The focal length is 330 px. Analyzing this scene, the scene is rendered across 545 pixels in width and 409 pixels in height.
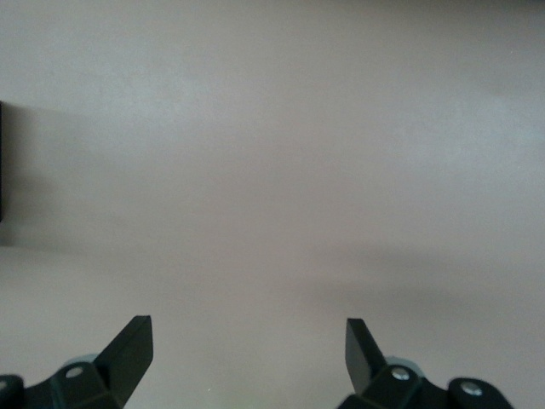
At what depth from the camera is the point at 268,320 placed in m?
0.61

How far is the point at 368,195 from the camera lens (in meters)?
0.58

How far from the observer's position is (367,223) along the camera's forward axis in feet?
1.93

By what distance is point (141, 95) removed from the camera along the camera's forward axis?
559 millimetres

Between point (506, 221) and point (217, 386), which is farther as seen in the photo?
point (217, 386)

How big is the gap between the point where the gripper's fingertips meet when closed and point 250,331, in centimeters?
48.9

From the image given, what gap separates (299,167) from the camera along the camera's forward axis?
0.57 metres

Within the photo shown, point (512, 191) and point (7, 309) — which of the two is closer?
point (512, 191)

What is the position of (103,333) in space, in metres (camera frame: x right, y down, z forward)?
(-0.326, 0.243, 0.621)

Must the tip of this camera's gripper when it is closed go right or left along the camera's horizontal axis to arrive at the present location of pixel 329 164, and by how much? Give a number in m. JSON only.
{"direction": "right", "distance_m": 0.107}

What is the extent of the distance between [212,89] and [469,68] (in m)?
0.43

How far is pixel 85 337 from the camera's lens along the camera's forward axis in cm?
62.3

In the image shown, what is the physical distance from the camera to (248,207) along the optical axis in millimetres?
585

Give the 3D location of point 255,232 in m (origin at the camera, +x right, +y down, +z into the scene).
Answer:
(-0.035, 0.047, 0.591)

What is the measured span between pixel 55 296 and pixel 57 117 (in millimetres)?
328

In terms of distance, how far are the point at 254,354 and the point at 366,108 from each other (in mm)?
494

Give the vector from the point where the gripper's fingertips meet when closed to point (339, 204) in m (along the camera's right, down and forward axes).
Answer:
(0.125, -0.063, 0.419)

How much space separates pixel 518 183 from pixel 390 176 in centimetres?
22.7

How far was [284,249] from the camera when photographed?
59.5 cm

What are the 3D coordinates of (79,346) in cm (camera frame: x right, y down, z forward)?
(-37.4, 26.9, 62.5)

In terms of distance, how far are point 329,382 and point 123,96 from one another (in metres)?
0.65

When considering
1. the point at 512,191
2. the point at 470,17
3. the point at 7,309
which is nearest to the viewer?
the point at 470,17

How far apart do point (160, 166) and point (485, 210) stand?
0.58 m

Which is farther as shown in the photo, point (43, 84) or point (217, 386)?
point (217, 386)

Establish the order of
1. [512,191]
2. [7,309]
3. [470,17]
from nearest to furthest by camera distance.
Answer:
1. [470,17]
2. [512,191]
3. [7,309]

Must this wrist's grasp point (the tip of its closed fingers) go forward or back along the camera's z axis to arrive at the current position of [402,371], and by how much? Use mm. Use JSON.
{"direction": "back", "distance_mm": 62}

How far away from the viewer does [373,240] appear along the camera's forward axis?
59.1 centimetres
